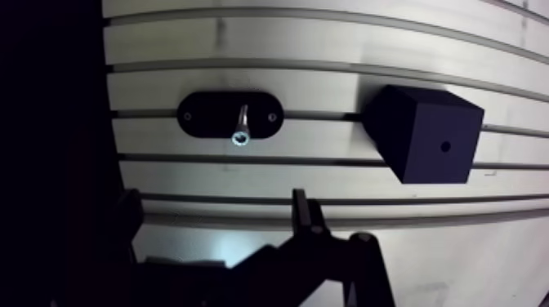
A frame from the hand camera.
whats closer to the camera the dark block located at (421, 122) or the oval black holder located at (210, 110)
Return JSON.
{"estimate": "dark block"}
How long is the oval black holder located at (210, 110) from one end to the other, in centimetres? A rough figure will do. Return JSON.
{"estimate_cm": 10}
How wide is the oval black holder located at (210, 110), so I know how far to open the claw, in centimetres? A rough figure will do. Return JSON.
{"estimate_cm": 4}
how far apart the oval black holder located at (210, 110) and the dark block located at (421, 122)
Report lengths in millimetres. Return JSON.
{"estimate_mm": 191}
